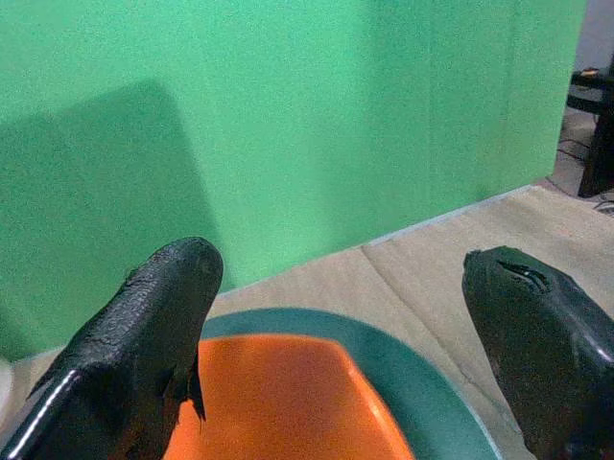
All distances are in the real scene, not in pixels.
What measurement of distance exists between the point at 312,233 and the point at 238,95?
0.134 meters

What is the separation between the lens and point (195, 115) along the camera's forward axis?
27.5 centimetres

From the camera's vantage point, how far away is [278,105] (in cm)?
28.9

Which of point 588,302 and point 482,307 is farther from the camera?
point 482,307

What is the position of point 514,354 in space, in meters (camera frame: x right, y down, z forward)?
(0.041, 0.025, 0.079)

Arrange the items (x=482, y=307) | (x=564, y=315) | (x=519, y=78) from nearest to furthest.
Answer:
(x=564, y=315)
(x=482, y=307)
(x=519, y=78)

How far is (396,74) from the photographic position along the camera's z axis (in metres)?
0.306

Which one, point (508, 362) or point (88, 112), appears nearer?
point (508, 362)

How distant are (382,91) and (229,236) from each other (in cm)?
17.0

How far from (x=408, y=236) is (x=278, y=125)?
15.8 cm

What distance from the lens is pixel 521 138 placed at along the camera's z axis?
37.3 cm

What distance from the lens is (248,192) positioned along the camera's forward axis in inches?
12.45

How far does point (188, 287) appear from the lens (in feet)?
0.259

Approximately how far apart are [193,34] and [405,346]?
231mm

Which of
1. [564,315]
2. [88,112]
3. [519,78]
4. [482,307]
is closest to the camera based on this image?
[564,315]

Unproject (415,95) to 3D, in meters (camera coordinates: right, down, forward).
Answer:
(0.085, -0.111, 0.320)

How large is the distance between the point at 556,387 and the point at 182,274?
0.232 feet

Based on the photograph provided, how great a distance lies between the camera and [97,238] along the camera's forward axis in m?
0.296

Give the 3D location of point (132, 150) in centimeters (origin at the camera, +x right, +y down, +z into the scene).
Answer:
(-12.4, -5.6, 27.4)

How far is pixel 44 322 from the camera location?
12.48 inches

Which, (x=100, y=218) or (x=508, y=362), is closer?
(x=508, y=362)

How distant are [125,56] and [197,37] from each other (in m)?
0.046

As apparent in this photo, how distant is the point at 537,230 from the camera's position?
1.118ft
